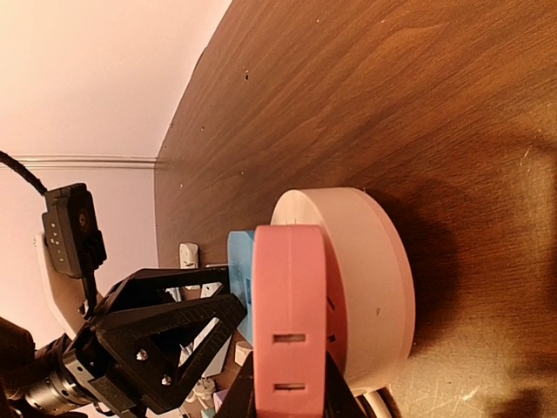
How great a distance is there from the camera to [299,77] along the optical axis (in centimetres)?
19.3

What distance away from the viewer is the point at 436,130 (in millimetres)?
110

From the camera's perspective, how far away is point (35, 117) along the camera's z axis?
0.493 metres

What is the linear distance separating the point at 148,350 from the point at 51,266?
75 mm

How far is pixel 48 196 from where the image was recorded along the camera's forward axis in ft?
0.419

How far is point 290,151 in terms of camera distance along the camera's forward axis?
0.669 ft

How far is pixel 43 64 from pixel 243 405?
591 mm

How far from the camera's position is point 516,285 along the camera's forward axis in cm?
8.0

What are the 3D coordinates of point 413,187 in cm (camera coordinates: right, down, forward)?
(5.8, -0.9, 12.2)

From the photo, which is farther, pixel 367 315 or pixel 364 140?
pixel 364 140

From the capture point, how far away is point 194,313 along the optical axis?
0.471 ft

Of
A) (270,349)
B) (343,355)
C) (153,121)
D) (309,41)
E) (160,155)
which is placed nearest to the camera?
(270,349)

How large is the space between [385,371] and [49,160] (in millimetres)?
969

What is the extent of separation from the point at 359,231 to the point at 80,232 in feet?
0.494

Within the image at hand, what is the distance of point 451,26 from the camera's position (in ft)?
0.317

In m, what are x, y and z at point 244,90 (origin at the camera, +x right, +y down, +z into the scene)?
(-0.036, -0.113, 0.269)

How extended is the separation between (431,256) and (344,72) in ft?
0.363

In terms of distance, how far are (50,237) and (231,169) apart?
19.1 centimetres

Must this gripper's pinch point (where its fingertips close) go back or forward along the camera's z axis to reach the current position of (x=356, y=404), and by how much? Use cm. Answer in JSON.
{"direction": "back", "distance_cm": 3.2}

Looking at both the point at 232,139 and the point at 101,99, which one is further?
the point at 101,99

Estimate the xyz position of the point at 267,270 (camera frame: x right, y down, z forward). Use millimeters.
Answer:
(-3, 14, 67)

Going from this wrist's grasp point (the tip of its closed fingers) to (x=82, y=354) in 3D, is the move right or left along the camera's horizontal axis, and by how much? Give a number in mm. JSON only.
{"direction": "left", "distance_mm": 110}

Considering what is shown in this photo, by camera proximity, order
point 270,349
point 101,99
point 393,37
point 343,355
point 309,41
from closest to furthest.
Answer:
point 270,349
point 343,355
point 393,37
point 309,41
point 101,99

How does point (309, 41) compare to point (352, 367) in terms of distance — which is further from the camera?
point (309, 41)

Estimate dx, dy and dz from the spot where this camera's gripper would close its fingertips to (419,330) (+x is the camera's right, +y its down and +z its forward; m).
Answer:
(0.060, 0.001, 0.024)

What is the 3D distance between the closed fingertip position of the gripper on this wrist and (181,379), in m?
0.087

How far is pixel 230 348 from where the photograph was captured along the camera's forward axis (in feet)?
1.011
